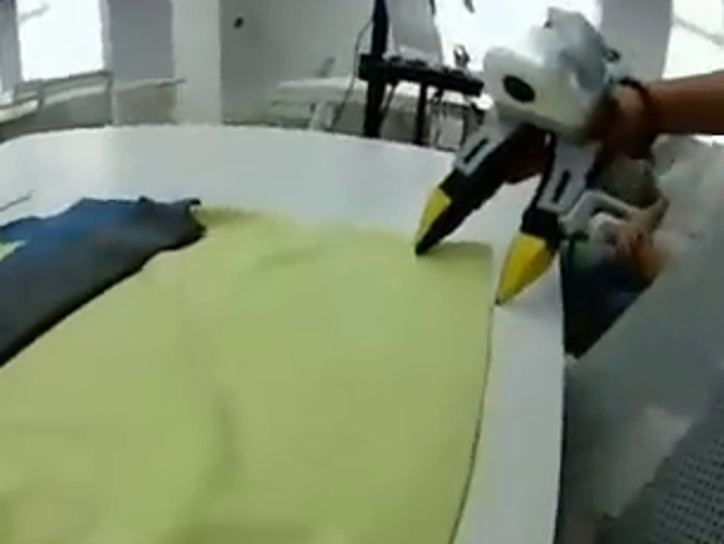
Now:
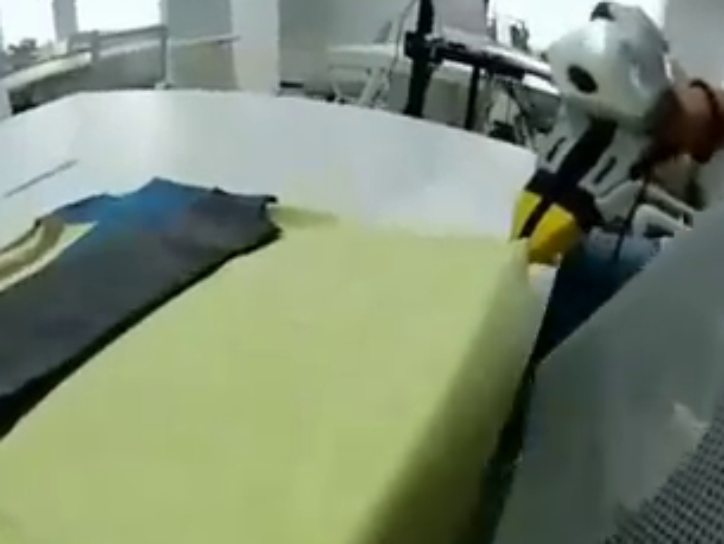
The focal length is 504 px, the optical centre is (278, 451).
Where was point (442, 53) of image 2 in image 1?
[399, 73]
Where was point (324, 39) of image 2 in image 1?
[265, 76]
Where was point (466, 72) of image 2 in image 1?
[413, 97]
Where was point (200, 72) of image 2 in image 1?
[145, 114]
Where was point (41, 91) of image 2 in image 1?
out of view
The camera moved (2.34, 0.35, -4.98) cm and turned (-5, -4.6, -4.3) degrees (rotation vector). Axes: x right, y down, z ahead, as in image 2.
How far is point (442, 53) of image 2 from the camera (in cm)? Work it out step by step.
In image 1: (399, 73)
Lens distortion: too large to triangulate
Depth ≈ 65.6 cm
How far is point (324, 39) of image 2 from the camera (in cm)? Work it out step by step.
In image 1: (265, 76)
Lens distortion: too large to triangulate
Depth ≈ 374.3 cm
